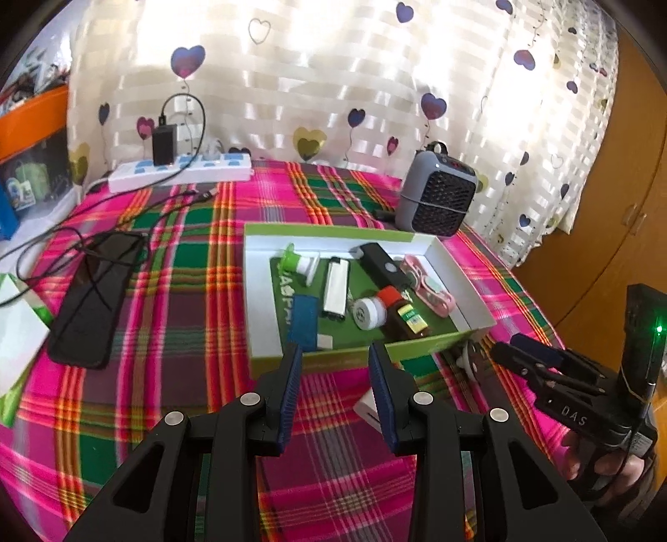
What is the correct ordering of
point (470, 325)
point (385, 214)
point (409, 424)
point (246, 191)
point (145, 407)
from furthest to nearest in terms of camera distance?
point (385, 214), point (246, 191), point (470, 325), point (145, 407), point (409, 424)

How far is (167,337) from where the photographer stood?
17.1 centimetres

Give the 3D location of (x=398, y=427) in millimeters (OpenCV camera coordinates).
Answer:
(21, 45, 70)

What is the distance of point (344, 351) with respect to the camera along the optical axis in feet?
0.550

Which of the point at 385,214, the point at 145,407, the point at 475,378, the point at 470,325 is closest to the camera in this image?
the point at 145,407

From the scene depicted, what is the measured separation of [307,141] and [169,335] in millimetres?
446

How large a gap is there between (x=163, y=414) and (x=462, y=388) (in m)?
0.248

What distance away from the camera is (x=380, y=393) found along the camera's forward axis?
0.291ft

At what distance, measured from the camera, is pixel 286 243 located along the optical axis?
269mm

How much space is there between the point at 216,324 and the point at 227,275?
0.184 ft

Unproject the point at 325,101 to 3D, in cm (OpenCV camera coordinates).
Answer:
(-1.4, -34.8, 40.5)

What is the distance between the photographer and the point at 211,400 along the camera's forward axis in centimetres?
15.0

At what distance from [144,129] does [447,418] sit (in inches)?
22.75

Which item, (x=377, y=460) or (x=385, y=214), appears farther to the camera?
(x=385, y=214)

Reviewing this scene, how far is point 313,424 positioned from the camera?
0.519 feet

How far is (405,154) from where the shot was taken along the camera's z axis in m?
0.541

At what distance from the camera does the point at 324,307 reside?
0.222 m

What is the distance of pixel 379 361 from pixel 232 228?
24.8 centimetres

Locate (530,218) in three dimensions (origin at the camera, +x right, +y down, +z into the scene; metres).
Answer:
(0.705, -0.231, 0.696)

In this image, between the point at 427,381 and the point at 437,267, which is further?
the point at 437,267

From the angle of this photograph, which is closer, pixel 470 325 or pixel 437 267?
pixel 470 325

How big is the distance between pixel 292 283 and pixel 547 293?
3.484 ft

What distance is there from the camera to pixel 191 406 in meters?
0.142
